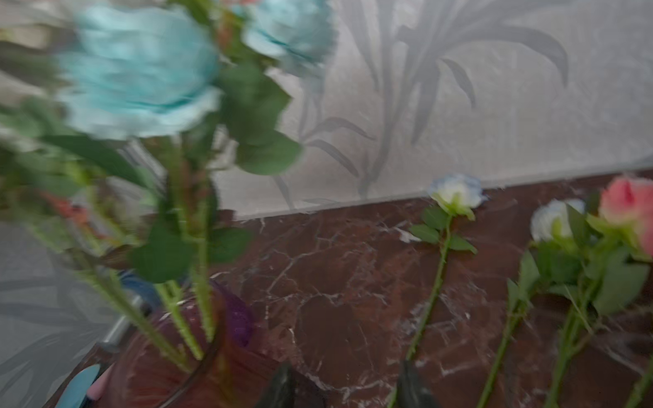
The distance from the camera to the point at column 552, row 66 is 15.6 in.
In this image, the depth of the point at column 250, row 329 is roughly 19.0 in.
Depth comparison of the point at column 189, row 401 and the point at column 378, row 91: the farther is the point at column 378, row 91.
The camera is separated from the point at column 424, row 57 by 17.6 in.
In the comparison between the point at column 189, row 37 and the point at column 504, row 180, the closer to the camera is the point at column 189, row 37.
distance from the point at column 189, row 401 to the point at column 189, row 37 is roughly 8.1 in
